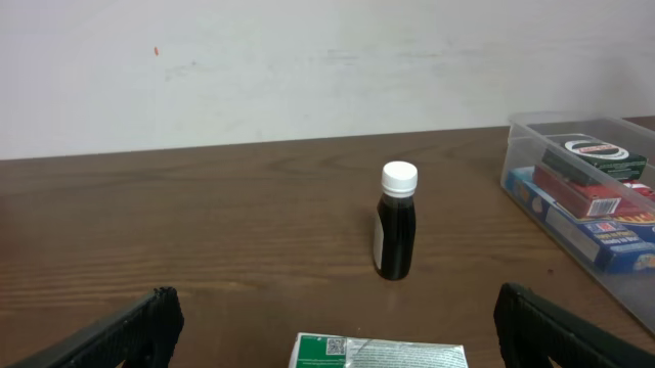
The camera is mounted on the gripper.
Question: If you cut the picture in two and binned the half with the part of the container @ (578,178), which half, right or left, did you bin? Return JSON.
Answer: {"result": "right"}

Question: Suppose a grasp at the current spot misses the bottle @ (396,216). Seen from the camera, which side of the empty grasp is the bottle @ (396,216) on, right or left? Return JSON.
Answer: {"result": "right"}

